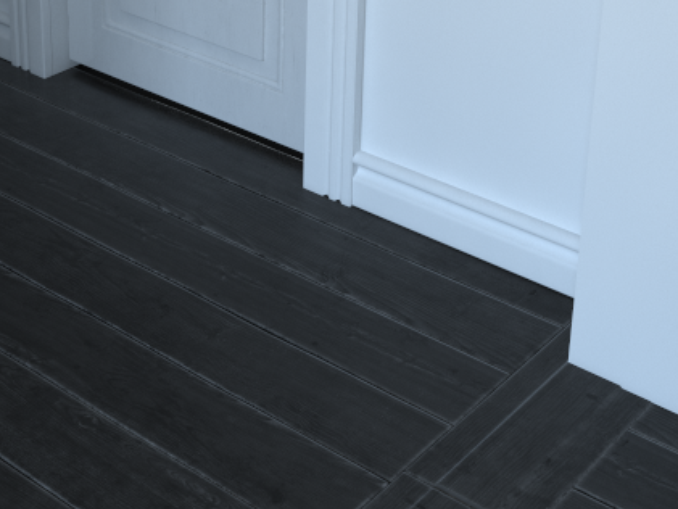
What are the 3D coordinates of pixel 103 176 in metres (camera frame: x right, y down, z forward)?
(-0.49, -0.16, 2.97)

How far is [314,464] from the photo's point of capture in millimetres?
2250

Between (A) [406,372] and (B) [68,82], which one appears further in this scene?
(B) [68,82]

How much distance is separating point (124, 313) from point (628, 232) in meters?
0.88

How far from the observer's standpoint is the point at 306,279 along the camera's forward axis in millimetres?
2675

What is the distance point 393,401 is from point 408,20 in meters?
0.71

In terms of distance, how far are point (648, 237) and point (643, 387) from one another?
27cm

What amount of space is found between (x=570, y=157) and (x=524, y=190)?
13 cm

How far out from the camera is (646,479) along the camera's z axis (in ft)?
7.41

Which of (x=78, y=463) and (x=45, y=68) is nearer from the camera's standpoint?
(x=78, y=463)

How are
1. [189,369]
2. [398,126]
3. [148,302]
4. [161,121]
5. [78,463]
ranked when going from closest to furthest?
1. [78,463]
2. [189,369]
3. [148,302]
4. [398,126]
5. [161,121]

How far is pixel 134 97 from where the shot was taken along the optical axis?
3.30 m

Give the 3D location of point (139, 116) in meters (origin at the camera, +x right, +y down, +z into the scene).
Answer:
(-0.45, -0.31, 3.21)

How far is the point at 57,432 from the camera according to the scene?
7.49ft

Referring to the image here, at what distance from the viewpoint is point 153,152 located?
307cm

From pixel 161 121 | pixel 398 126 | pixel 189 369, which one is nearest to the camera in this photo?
pixel 189 369

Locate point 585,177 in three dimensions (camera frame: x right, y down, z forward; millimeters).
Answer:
(432, -136, 2554)

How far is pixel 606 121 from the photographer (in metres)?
2.24

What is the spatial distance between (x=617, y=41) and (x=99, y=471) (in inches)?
39.8

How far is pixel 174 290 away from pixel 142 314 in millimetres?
93

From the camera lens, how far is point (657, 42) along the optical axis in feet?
6.96

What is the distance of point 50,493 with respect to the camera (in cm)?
218

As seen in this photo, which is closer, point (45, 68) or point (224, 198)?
point (224, 198)
